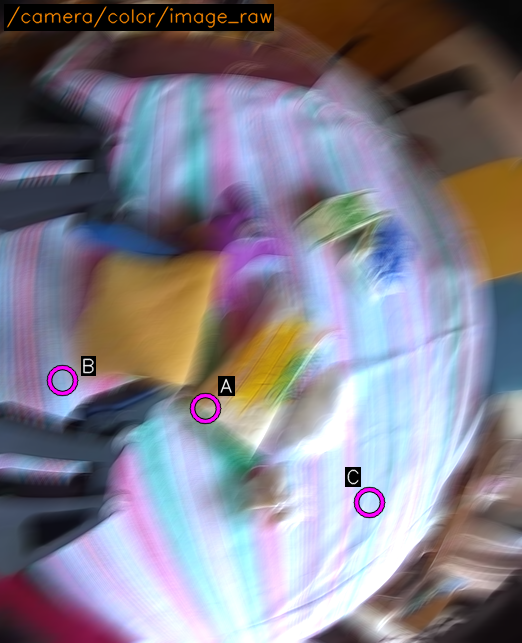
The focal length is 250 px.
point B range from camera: 4.2 inches
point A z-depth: 4.7 inches
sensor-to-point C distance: 7.3 inches
